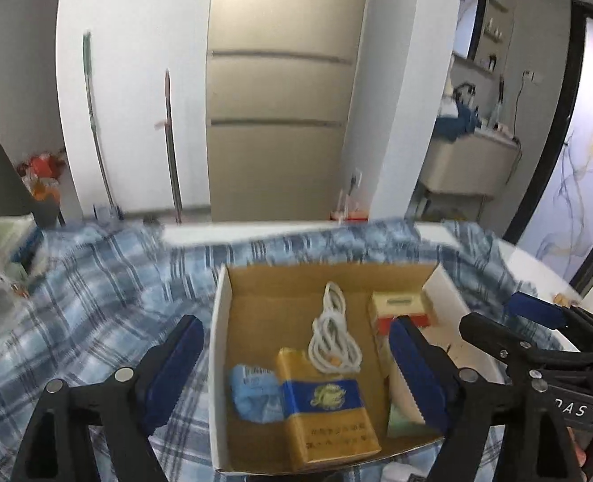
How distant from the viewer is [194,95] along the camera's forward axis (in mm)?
1197

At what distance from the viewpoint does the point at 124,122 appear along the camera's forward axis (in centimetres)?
117.1

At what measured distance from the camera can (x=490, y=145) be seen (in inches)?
47.57

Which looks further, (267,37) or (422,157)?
(422,157)

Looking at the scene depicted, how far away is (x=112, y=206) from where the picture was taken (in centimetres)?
143.0

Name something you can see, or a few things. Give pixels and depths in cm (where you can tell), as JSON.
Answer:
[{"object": "cardboard box", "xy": [220, 345], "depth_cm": 20.2}, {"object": "small blue packet", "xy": [252, 394], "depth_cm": 17.3}, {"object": "white cable", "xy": [333, 336]}]

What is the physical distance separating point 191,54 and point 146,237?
1.223m

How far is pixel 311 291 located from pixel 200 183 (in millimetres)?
1417

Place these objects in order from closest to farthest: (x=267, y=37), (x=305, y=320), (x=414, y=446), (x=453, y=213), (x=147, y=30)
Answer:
(x=414, y=446), (x=305, y=320), (x=267, y=37), (x=147, y=30), (x=453, y=213)

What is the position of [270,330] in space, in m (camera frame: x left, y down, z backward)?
(0.024, 0.084, -0.249)

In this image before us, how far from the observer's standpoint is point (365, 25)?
112.8 centimetres

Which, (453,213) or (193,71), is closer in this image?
(193,71)

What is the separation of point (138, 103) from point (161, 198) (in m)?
0.599

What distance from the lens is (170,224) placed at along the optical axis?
5.011 feet

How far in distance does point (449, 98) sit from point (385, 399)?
137.8cm

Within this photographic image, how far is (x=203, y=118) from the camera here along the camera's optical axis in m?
1.289

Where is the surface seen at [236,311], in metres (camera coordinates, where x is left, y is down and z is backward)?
(0.059, 0.069, -0.260)

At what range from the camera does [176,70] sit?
1089 mm
